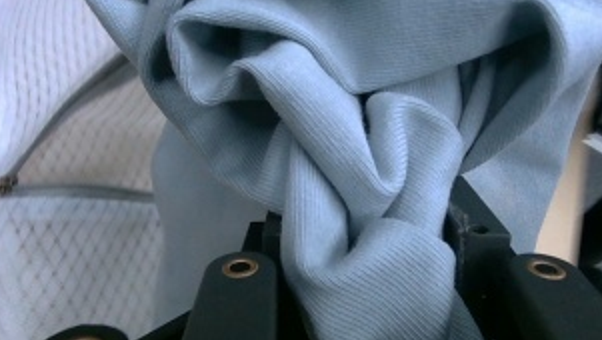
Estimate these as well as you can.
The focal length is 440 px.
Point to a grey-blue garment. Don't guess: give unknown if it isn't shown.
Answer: (x=375, y=133)
